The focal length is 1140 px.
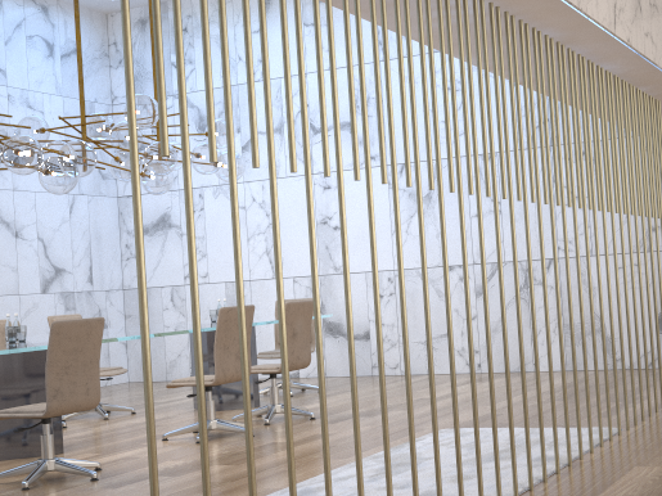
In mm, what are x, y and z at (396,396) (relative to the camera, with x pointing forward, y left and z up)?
(10991, -633, -1433)

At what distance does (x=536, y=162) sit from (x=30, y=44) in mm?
9482

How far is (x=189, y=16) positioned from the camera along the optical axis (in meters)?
14.9

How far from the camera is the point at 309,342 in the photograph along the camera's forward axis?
9762 mm

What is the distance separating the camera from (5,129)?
9129mm

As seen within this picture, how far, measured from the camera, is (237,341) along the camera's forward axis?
870 centimetres

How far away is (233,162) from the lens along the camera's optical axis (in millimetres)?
3402

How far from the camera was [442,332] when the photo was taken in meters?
13.3

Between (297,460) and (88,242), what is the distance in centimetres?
822

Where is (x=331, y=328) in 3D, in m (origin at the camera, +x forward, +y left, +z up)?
(13.92, 0.00, -0.98)

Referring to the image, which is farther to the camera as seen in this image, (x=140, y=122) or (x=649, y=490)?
(x=140, y=122)

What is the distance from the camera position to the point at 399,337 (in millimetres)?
13504

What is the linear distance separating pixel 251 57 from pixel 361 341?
1035 centimetres

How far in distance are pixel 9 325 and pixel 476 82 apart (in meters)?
6.60

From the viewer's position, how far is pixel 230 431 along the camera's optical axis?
869 centimetres

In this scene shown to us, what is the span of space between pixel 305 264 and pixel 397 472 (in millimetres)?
7792

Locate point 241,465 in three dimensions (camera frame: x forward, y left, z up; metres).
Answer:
(7.18, 0.57, -1.37)

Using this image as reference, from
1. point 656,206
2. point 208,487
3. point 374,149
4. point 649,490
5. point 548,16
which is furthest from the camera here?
point 374,149

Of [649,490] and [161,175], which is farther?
[161,175]

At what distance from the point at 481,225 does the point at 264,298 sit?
920 cm

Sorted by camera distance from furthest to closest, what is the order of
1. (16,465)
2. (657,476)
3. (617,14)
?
1. (16,465)
2. (617,14)
3. (657,476)

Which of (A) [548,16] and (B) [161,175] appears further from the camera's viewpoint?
(B) [161,175]

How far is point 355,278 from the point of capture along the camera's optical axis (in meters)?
13.8
